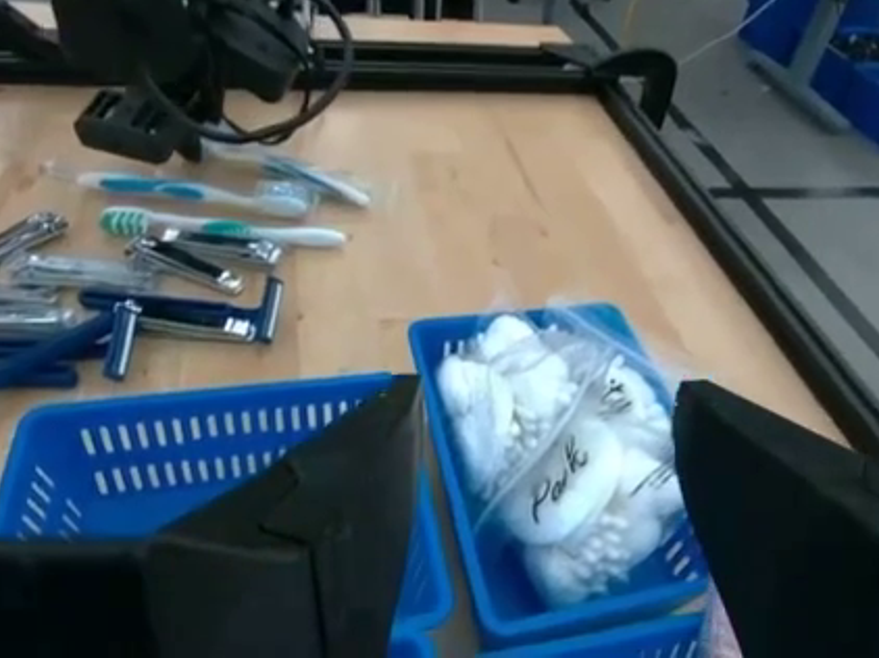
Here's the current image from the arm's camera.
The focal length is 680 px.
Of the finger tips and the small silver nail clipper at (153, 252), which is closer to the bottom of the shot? The finger tips.
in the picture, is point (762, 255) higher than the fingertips Yes.
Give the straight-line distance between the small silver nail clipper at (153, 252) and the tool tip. Approximately 37 cm.
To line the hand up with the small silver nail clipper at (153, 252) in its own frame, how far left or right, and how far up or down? Left 21 cm, down 7 cm.
